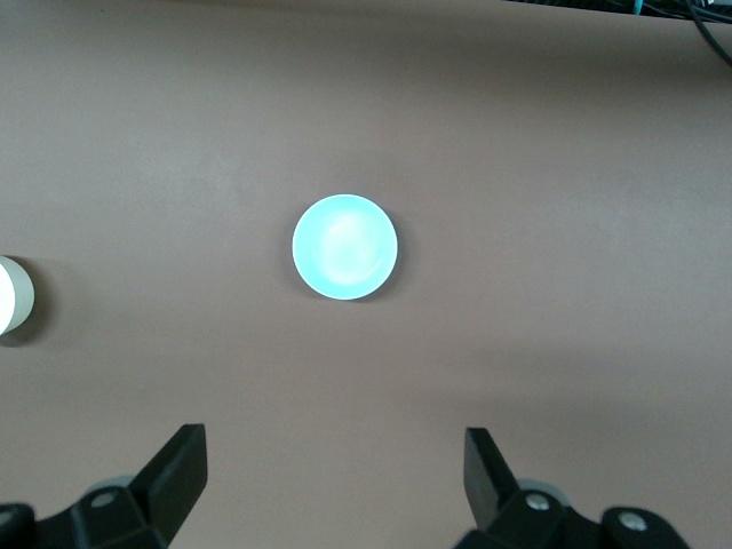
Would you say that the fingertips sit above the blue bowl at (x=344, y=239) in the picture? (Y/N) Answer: N
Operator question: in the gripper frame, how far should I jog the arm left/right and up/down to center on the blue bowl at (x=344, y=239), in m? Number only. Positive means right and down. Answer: [-0.015, -0.060]
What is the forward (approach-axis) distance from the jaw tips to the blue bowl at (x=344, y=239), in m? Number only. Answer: 0.391
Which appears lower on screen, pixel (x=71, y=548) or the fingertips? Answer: pixel (x=71, y=548)
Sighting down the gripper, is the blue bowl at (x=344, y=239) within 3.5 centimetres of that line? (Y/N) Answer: N
